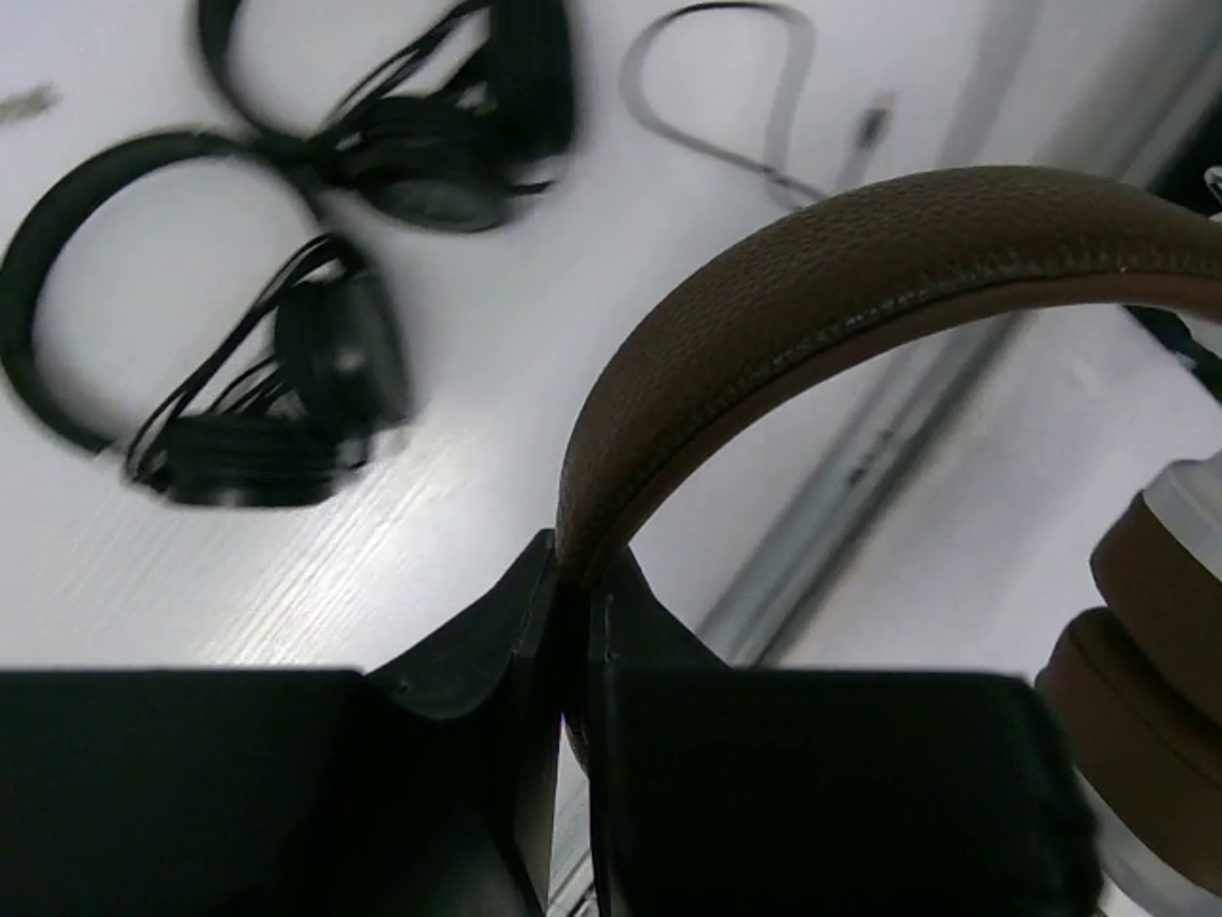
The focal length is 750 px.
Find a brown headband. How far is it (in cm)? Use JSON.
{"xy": [905, 258], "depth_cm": 9.1}
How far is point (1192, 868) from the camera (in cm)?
14.7
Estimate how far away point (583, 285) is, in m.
0.356
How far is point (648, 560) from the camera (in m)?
0.369
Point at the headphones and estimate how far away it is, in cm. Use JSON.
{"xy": [281, 438], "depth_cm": 28.6}
